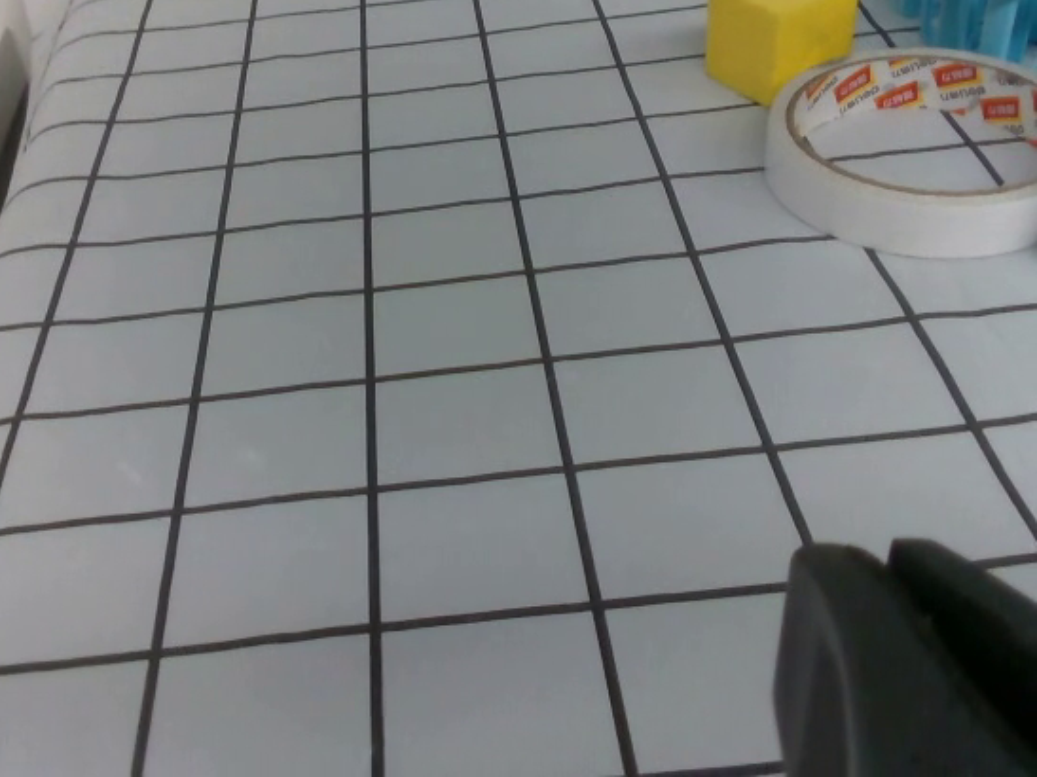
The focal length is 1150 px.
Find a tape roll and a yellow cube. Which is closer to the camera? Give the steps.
Tape roll: pixel (871, 213), depth ≈ 35.1 cm
Yellow cube: pixel (782, 18), depth ≈ 40.2 cm
Compare the depths: 35.1 < 40.2
Answer: tape roll
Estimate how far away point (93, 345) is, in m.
0.358
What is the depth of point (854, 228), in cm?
35.7
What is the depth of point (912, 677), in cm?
8.6
